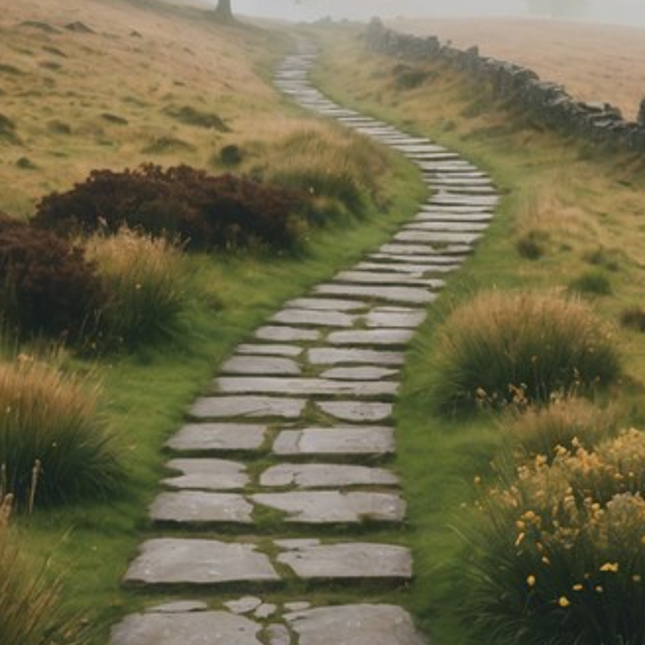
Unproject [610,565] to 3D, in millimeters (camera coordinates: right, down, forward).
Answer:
(1319, 1092, 4409)

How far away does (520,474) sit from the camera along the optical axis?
18.1ft

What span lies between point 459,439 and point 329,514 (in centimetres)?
143

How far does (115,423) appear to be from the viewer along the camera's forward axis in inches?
259

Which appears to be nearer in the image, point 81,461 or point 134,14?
point 81,461

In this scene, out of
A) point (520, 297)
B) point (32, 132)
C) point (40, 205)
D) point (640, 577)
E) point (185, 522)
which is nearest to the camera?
point (640, 577)

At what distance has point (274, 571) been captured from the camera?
5.53 m

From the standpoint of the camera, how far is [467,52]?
27613 mm

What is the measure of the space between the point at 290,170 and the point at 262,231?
2561 millimetres

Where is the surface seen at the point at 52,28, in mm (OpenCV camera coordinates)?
(-7732, -8479, 27254)

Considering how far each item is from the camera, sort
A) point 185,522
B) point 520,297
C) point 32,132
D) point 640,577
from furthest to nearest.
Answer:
1. point 32,132
2. point 520,297
3. point 185,522
4. point 640,577

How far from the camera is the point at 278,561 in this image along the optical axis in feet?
18.5

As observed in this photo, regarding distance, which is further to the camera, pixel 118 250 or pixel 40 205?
pixel 40 205

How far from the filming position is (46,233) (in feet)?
31.9

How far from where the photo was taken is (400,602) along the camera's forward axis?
17.5ft

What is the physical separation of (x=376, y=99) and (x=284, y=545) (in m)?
24.3

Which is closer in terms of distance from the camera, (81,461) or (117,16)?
(81,461)

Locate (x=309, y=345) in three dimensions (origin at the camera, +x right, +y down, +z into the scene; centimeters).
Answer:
(-11, 19, 926)

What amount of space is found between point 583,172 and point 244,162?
258 inches

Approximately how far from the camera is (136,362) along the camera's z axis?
28.1 ft

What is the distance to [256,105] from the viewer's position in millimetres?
24124

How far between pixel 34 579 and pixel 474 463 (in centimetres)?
337

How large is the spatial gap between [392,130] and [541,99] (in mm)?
3854
